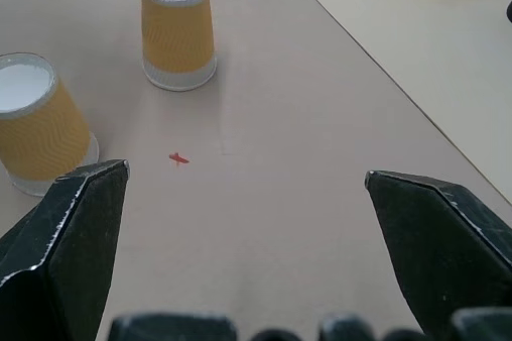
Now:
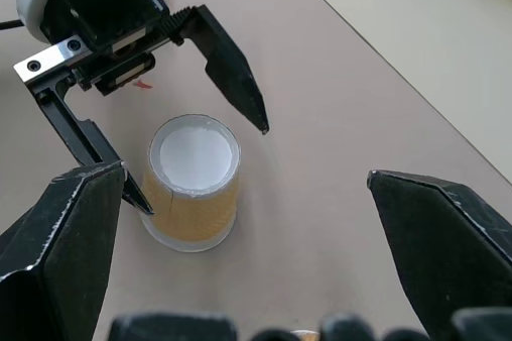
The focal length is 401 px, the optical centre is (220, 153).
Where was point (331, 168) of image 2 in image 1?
[383, 280]
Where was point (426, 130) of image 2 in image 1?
hidden
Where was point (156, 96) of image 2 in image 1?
[193, 172]
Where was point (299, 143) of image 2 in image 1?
[348, 244]
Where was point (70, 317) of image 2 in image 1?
on the gripper
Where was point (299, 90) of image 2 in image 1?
[355, 180]
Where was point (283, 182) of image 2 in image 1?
[323, 289]
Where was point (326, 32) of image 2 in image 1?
[392, 116]
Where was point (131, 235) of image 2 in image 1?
hidden
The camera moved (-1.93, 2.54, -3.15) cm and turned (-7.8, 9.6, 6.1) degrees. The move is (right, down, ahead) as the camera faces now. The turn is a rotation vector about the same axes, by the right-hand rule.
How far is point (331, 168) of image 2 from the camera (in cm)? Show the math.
Same point in image 1: (383, 280)
Lens distortion: small
With the camera's turn undone = (383, 280) rotated by (7.8, -9.6, -6.1) degrees = (314, 204)
Disparity in y = 204 − 168 = 36 px
Pixels from centre = 204 − 153 = 51 px
Depth = (focal length × move down − pixels from centre × move ahead) ÷ disparity = (401 × 2.54 − 51 × (-3.15)) ÷ 36 = (1018.54 − (-160.65)) ÷ 36 = 1179.19 ÷ 36 = 32.8 cm
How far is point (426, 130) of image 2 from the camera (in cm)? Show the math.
Same point in image 1: hidden, so can't triangulate
Estimated depth ≈ 35.1 cm
